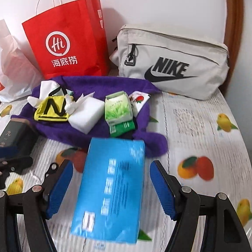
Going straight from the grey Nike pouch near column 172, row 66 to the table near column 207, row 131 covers 18.3 centimeters.
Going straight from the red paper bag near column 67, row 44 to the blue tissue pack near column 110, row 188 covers 37.3 centimeters.
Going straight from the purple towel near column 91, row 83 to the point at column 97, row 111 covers 14.5 centimeters.
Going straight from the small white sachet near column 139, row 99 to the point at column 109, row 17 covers 31.9 centimeters.
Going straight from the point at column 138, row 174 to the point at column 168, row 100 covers 23.8 centimeters.
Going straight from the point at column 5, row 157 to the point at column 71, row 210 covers 14.7 centimeters.
